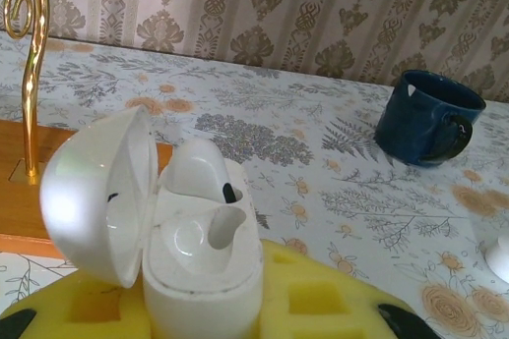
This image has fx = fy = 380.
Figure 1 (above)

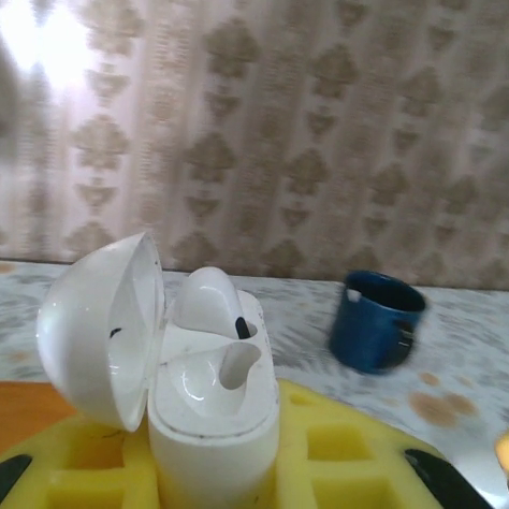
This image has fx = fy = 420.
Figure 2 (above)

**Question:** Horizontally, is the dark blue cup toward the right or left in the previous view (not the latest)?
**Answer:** right

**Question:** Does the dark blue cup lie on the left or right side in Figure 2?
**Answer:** right

